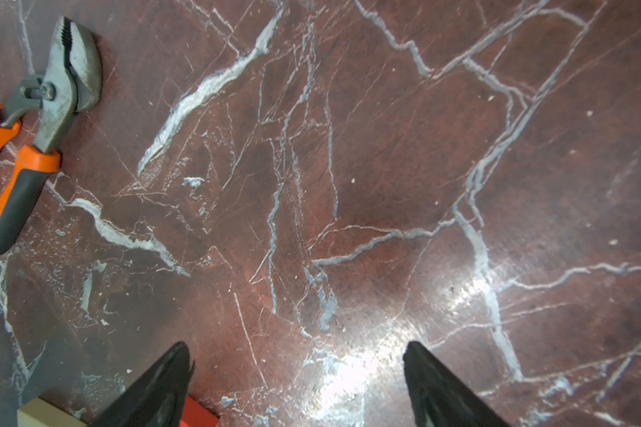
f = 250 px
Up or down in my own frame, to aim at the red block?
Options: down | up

down

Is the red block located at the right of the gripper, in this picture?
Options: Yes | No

No

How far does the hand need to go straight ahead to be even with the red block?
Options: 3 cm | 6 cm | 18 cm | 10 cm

3 cm

